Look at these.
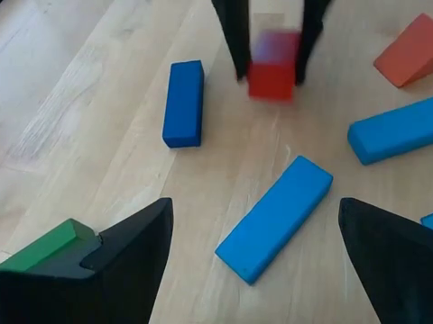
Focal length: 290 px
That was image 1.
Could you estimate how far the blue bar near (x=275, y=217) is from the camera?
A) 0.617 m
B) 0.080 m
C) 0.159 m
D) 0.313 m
C
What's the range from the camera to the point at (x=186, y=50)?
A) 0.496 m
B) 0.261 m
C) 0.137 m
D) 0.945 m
B
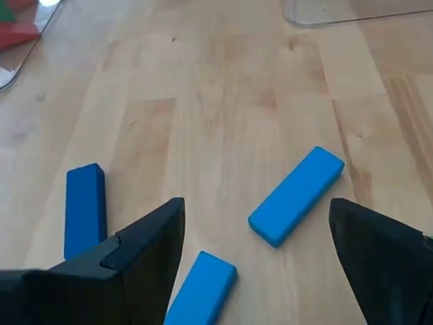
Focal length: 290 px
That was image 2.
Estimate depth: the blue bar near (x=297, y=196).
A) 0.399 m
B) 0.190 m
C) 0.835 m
B
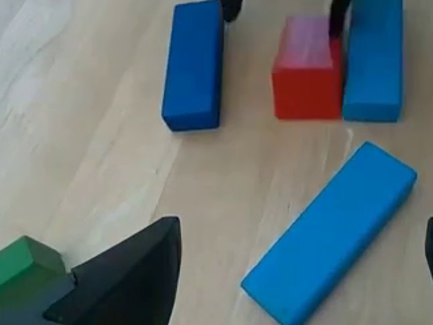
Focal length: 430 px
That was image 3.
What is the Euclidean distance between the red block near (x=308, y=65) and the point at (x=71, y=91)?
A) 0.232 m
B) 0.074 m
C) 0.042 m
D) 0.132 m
D
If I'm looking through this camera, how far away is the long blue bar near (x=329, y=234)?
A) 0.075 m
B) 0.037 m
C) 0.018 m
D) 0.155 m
D
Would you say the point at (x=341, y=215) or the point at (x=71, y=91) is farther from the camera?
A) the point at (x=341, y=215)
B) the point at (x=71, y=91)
B
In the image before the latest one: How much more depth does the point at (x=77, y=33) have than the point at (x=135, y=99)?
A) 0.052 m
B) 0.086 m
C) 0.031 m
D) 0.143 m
B
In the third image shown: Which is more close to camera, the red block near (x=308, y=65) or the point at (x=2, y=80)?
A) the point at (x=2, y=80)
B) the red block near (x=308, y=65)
B
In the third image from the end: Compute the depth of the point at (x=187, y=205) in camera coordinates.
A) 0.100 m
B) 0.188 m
B
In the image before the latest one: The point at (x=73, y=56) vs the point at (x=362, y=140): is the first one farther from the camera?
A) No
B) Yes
B
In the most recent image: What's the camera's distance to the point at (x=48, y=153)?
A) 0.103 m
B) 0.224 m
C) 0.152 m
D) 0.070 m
B
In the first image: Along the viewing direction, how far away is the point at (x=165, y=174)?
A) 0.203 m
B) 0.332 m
A
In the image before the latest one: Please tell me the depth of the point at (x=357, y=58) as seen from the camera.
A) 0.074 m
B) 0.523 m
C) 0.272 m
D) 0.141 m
C
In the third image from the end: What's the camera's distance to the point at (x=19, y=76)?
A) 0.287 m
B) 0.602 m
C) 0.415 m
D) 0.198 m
A
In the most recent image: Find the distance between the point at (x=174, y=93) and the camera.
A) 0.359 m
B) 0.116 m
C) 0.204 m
C
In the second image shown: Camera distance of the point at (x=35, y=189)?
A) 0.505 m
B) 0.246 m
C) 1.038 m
B
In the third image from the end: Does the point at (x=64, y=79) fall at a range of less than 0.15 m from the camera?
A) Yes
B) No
B
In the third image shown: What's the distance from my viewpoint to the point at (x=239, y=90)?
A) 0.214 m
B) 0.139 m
A
